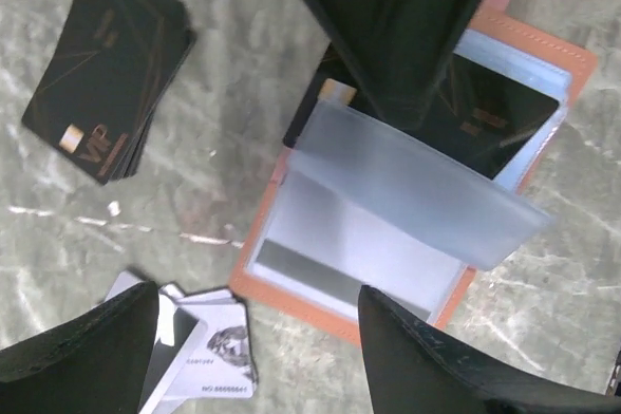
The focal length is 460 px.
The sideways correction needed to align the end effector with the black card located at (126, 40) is 6.4 centimetres left.
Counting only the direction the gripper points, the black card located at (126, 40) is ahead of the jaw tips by 12.3 centimetres.
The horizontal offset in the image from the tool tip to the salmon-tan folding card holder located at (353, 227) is 4.2 centimetres right.
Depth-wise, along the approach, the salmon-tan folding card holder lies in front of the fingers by 6.0 centimetres.
